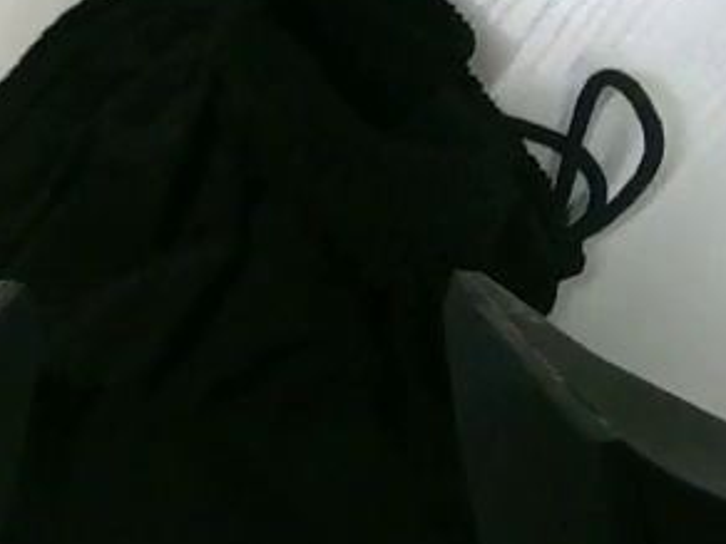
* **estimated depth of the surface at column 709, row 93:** 0.275 m
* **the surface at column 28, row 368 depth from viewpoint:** 0.143 m
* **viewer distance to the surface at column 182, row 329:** 0.328 m
